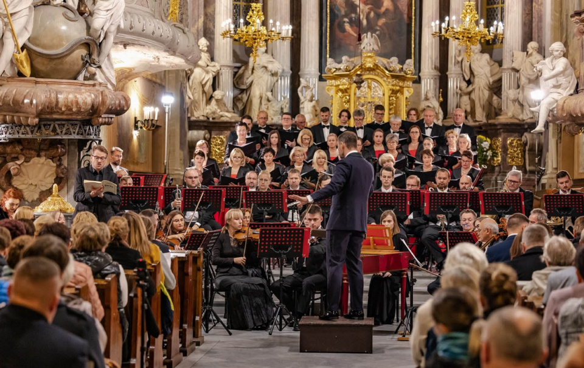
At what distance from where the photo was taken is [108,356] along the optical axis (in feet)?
19.0

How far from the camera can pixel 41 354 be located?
3.71m

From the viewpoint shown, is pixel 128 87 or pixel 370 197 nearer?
pixel 370 197

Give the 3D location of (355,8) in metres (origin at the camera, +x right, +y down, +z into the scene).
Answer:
(1.59, -4.38, 22.53)

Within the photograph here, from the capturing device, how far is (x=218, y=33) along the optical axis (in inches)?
824

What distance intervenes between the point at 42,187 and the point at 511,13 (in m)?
13.0

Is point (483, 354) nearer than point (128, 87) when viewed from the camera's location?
Yes

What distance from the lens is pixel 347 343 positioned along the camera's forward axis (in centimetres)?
853

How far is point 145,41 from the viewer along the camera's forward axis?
14219mm

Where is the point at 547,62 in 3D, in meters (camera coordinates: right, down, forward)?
(4.83, -2.29, 17.09)

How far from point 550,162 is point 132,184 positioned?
1007cm

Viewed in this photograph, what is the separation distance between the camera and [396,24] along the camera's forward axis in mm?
22516

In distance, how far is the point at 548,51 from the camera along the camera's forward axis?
20031 millimetres

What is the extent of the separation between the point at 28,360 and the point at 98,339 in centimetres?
60

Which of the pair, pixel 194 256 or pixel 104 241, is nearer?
pixel 104 241

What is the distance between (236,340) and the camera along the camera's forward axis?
942cm

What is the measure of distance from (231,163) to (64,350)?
33.5ft

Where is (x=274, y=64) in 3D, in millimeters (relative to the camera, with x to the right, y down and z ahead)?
(-407, -2812, 21203)

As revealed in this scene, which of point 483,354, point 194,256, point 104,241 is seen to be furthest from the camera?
point 194,256

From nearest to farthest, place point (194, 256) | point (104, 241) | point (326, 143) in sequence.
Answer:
1. point (104, 241)
2. point (194, 256)
3. point (326, 143)

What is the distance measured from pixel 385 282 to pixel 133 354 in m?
4.66

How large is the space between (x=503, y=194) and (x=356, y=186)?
3.91 m

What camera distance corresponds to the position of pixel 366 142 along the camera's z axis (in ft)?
53.1
